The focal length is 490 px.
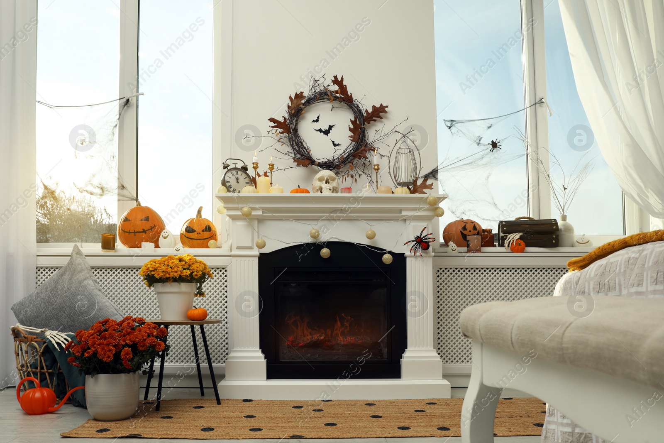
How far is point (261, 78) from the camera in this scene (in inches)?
133

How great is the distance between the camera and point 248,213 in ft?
9.18

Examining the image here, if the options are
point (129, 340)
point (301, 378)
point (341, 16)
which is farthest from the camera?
point (341, 16)

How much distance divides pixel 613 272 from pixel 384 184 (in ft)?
7.35

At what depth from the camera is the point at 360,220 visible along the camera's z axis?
9.53 ft

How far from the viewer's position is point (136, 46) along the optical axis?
11.7ft

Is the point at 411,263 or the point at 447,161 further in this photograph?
the point at 447,161

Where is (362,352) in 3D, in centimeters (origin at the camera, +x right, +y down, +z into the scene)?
(18, 77, 288)

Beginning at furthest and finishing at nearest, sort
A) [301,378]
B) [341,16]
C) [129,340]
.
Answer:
[341,16] → [301,378] → [129,340]

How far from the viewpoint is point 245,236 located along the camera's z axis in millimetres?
2869

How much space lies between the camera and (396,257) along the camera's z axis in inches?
115

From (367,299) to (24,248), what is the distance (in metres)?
2.13

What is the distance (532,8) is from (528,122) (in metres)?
0.87

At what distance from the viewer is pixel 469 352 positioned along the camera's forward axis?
3146mm

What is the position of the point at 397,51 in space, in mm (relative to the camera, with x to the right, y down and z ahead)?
(459, -1188, 3410)

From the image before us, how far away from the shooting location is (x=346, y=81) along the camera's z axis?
11.1ft

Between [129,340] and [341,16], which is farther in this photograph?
[341,16]

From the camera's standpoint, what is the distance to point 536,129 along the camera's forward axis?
362 cm

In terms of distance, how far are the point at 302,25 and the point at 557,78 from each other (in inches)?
75.7

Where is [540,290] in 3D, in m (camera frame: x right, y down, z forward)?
(1.35, 0.45, 3.15)

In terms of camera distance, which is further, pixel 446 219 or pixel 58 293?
pixel 446 219

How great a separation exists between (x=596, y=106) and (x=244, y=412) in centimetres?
288

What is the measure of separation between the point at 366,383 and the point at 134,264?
1.60 meters
